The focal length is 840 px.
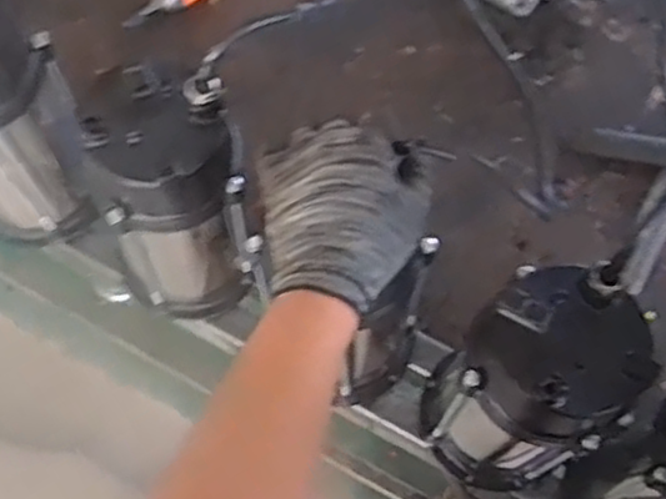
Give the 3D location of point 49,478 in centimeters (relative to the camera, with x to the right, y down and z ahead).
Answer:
(-53.2, 43.2, 154.7)

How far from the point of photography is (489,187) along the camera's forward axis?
886mm

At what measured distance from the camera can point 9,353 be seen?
1.602m

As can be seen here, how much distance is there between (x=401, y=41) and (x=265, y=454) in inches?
24.91

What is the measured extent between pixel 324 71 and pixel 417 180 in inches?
16.88

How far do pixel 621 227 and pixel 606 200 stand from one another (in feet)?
0.117

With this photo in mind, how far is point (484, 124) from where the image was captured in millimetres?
970

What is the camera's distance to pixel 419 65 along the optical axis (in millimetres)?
983

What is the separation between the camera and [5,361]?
5.239ft

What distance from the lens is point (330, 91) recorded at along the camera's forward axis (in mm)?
981

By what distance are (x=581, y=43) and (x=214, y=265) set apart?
51.3 cm

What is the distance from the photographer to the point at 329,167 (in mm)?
560

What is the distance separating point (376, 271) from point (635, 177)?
1.581ft

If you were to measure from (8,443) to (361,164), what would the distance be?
1.257 meters

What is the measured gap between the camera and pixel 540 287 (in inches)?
23.06

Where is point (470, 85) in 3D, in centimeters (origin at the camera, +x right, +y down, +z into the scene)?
(15.6, -18.4, 97.8)

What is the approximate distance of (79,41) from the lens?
0.947 metres

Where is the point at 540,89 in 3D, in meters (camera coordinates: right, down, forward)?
(0.230, -0.175, 0.957)
